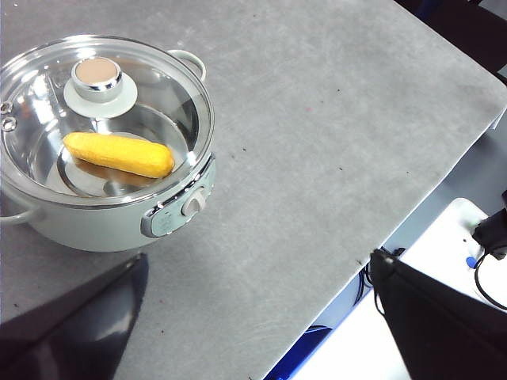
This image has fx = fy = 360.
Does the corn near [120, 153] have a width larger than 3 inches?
No.
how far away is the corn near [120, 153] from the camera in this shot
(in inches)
16.6
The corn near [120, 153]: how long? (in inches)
5.2
